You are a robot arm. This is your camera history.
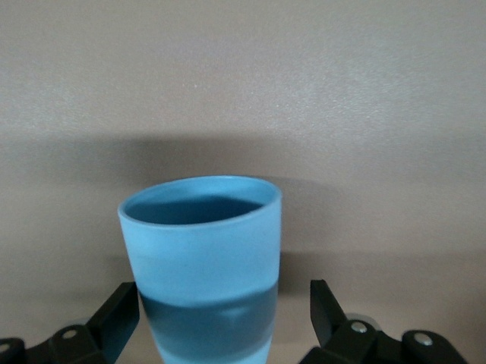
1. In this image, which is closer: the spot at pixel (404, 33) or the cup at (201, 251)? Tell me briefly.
The cup at (201, 251) is closer to the camera.
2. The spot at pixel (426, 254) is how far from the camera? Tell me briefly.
Depth: 7.1 in.
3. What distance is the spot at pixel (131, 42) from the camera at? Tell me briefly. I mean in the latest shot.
I'd say 6.4 in.
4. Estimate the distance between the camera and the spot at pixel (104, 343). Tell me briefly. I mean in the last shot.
Roughly 4.5 in from the viewpoint.
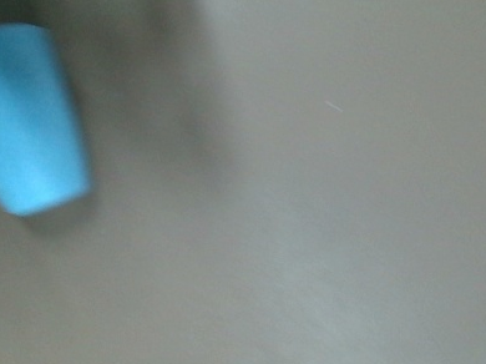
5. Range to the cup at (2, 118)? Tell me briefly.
Roughly 11.6 in from the viewpoint.
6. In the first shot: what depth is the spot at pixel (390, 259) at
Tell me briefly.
It's roughly 7.1 in from the lens.
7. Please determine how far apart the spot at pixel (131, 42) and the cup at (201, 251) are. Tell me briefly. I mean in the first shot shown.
Close to 4.9 in.
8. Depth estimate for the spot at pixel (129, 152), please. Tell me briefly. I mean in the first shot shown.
Depth: 6.8 in.
